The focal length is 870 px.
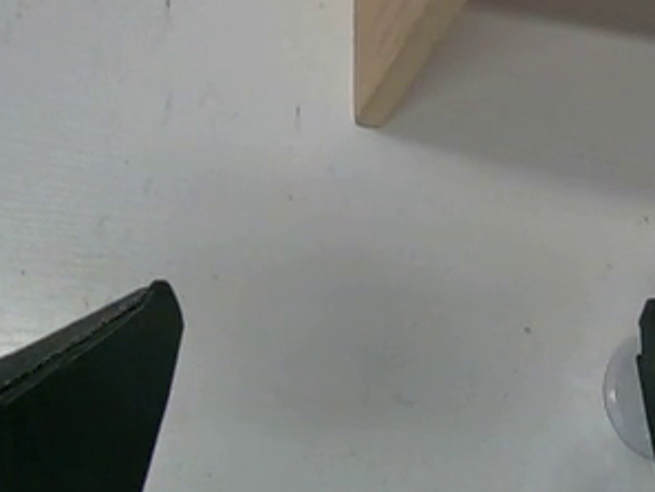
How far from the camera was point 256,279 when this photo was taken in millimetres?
418

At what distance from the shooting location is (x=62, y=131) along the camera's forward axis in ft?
1.37

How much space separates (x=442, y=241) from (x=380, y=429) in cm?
10.1

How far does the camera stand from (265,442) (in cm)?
39.8

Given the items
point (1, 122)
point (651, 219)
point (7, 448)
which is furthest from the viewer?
point (651, 219)

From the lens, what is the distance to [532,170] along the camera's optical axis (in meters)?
0.47

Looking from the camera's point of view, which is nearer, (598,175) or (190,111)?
(190,111)

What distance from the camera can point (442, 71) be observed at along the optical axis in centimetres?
47.5

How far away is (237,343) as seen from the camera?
1.337 ft

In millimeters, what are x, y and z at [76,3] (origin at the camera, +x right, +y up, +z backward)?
(-123, 120, -438)

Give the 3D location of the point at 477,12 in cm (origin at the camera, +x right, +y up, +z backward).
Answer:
(8.7, 13.6, -49.2)

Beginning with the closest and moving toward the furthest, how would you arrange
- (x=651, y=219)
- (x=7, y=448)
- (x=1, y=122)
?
(x=7, y=448) → (x=1, y=122) → (x=651, y=219)

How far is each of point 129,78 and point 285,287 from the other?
0.420ft

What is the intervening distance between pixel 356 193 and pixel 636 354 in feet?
0.56

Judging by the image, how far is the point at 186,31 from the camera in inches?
17.59

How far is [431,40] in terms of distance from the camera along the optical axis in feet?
1.23

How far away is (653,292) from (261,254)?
21.8 centimetres

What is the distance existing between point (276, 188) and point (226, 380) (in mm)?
97

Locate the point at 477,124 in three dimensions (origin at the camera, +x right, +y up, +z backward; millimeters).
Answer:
(83, 67, -470)

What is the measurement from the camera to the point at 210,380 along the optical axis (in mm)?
400

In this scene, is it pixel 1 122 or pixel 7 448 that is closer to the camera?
pixel 7 448

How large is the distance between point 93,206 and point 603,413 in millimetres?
271
